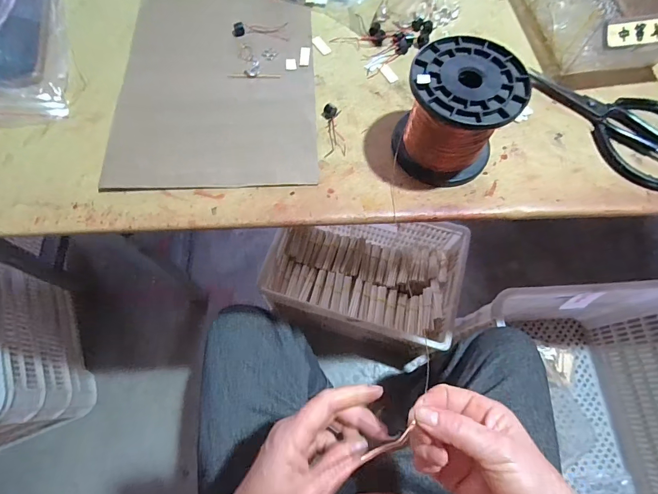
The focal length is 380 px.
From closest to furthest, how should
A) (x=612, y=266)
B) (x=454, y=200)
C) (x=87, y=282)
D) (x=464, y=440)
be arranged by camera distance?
(x=464, y=440), (x=454, y=200), (x=87, y=282), (x=612, y=266)

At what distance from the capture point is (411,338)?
0.836 metres

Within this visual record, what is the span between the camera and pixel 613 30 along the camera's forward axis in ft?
1.218

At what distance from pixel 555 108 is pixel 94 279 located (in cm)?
112.2

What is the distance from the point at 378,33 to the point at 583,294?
691 mm

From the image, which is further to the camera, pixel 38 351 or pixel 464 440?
pixel 38 351

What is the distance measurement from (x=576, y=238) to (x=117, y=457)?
1421 millimetres

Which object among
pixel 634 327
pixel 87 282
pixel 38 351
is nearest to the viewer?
pixel 38 351

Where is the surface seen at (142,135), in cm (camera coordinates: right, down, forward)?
(-18.7, -11.2, 37.8)

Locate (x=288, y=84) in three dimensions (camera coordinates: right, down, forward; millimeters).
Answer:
(-44, -178, 413)

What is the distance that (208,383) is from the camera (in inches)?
20.43

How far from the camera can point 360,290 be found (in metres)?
0.927

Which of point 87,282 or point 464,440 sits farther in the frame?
point 87,282

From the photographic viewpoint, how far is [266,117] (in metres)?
0.395

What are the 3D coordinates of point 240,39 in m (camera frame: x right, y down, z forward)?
(-0.102, -0.239, 0.434)

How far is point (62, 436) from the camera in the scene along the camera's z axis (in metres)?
0.925

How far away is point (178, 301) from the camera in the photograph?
1.098m

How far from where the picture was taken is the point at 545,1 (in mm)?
438

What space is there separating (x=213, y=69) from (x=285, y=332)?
41.1cm

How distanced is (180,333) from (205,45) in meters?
0.856

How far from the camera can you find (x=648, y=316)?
2.842 feet

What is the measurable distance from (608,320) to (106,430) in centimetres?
132.9

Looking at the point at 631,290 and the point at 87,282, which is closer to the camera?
the point at 631,290
